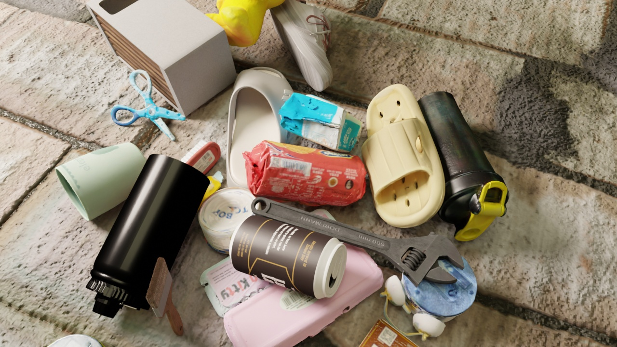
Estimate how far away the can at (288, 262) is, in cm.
52.5
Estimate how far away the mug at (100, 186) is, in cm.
63.4
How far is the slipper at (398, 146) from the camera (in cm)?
63.7
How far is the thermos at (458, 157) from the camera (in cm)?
63.7
